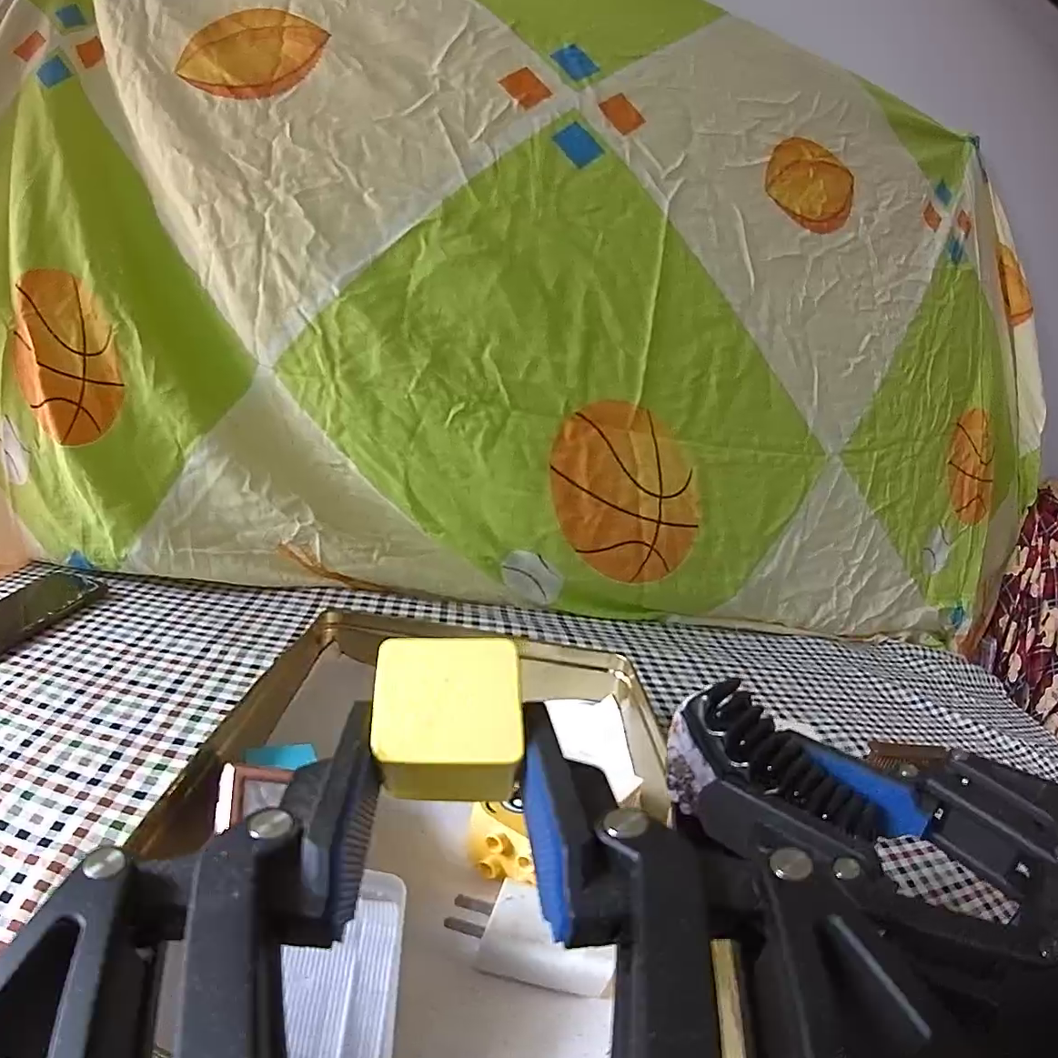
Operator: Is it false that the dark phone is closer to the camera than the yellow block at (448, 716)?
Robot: yes
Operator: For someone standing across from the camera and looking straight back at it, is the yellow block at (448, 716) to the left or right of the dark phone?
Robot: left
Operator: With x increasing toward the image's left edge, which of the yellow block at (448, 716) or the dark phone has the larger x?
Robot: the dark phone
